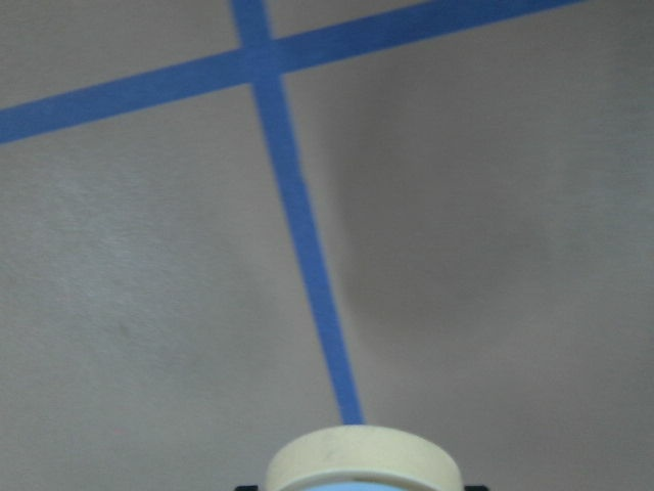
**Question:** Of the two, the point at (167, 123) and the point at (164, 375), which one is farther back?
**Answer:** The point at (164, 375), by depth.

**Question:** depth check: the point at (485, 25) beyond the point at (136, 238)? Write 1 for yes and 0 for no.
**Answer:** 0

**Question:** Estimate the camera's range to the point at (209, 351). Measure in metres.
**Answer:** Maybe 0.20 m.

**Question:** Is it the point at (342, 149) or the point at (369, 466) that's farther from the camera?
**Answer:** The point at (342, 149) is more distant.

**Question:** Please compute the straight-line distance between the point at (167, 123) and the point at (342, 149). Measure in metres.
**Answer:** Roughly 0.06 m in a straight line.

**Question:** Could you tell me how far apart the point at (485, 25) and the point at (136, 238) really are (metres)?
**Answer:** I'd say 0.14 m.

